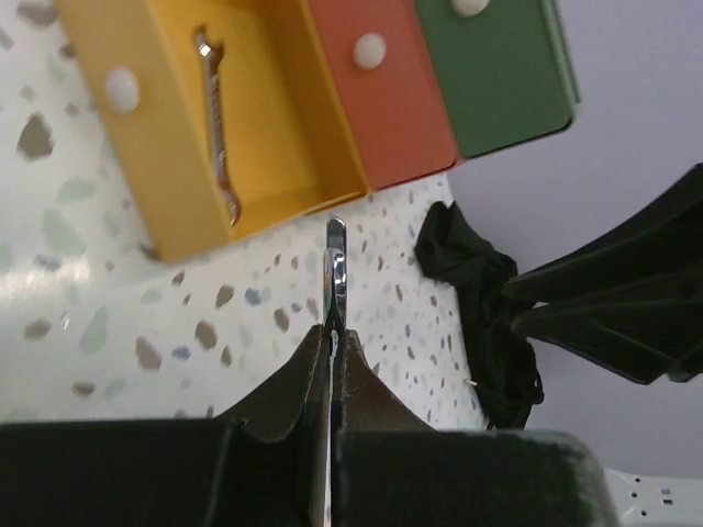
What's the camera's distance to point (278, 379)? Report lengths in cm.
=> 9.8 centimeters
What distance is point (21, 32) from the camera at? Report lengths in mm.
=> 216 millimeters
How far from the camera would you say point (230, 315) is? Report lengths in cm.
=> 29.1 centimeters
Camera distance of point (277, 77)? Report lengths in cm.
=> 37.7 centimeters
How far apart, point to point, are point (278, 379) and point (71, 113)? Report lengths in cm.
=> 21.7 centimeters
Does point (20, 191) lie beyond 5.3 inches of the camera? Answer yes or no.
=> yes
